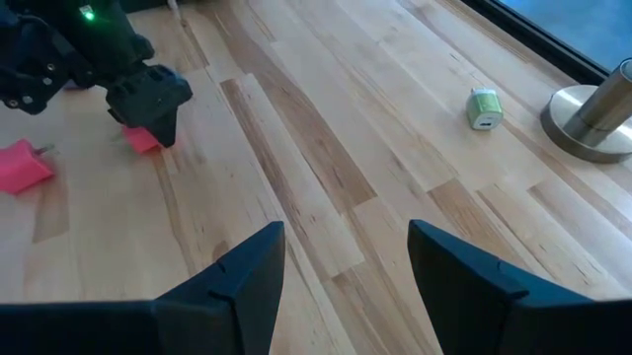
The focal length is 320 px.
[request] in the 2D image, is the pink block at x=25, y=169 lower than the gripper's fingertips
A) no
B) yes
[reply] A
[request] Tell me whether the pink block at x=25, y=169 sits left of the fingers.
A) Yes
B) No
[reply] A
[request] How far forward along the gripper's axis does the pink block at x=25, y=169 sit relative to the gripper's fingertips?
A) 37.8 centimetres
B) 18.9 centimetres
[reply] B
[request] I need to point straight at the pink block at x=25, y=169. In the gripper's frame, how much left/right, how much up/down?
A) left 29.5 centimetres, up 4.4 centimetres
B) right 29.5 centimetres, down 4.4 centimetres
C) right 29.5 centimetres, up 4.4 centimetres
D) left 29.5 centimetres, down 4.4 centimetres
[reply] D
